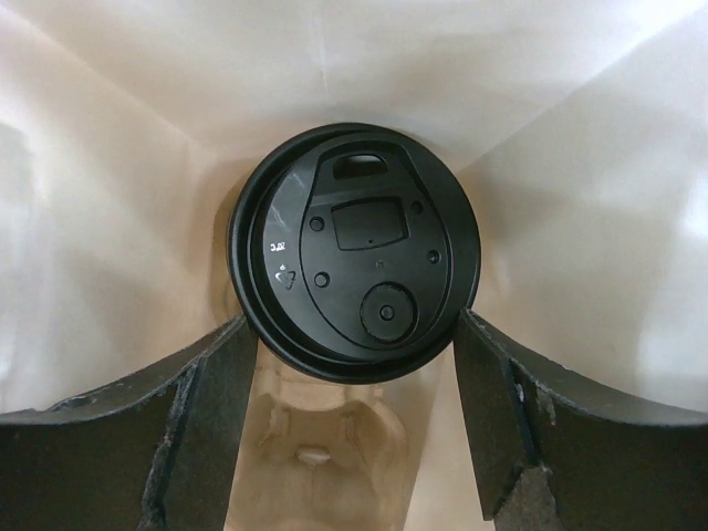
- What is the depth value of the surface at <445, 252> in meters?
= 0.151
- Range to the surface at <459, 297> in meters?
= 0.149
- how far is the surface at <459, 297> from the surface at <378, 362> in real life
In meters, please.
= 0.035
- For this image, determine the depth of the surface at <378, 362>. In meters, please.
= 0.145
